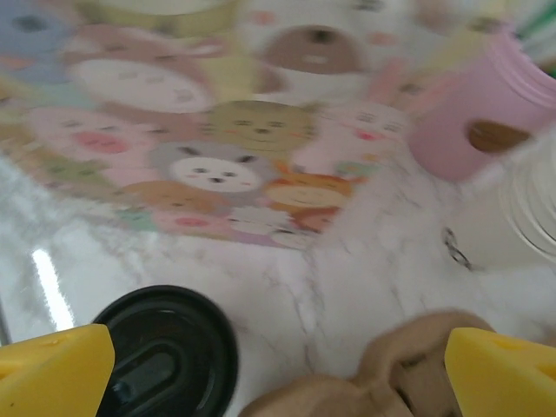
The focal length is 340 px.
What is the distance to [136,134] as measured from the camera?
0.533ft

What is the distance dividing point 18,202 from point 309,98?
31.3 centimetres

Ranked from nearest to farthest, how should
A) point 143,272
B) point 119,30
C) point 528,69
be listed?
point 119,30
point 528,69
point 143,272

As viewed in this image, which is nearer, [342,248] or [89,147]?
[89,147]

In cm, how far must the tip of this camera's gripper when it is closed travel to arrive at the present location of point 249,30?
9.1

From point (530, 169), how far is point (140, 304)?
0.271 metres

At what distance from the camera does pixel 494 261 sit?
11.66 inches

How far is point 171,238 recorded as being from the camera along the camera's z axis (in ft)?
1.058

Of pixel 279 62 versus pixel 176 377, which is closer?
pixel 279 62

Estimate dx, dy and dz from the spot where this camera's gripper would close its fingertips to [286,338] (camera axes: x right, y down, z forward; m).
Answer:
(0.007, 0.078, 0.213)

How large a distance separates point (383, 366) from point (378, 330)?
8.9 centimetres

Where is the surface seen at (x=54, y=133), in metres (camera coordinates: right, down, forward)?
(-0.110, -0.038, 0.167)

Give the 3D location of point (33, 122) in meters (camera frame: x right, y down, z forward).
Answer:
(-0.115, -0.042, 0.159)

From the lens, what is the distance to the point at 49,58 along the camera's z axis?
0.120 m

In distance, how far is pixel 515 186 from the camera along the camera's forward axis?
0.250 metres

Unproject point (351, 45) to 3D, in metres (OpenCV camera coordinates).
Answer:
(0.023, -0.052, 0.107)

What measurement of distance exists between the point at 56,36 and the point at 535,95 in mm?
306

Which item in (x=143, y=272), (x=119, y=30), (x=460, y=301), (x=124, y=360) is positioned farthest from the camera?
(x=460, y=301)

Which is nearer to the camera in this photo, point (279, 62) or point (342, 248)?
point (279, 62)

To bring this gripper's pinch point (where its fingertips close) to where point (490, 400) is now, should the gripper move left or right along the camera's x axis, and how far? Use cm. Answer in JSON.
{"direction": "right", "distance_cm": 4.7}

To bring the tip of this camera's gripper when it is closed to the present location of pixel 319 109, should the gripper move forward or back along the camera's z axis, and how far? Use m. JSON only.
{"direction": "forward", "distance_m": 0.044}

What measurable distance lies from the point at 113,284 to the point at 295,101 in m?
0.251

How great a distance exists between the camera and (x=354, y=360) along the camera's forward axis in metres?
0.308

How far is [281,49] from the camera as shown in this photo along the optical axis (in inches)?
4.34

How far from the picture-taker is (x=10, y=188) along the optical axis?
1.041 feet

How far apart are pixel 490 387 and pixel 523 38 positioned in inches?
10.62

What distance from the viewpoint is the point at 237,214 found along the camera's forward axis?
256mm
